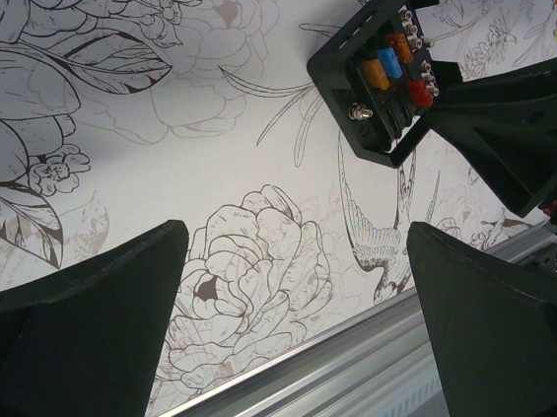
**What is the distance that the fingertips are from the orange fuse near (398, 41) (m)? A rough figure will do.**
approximately 0.15 m

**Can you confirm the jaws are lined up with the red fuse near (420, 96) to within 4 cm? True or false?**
false

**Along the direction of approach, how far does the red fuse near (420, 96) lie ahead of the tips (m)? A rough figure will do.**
approximately 0.12 m

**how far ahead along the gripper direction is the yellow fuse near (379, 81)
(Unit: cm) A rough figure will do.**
approximately 11 cm

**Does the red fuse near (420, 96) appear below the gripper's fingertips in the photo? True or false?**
false

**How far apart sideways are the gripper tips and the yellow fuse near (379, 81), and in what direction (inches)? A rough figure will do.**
2 in right

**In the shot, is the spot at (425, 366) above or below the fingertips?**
below

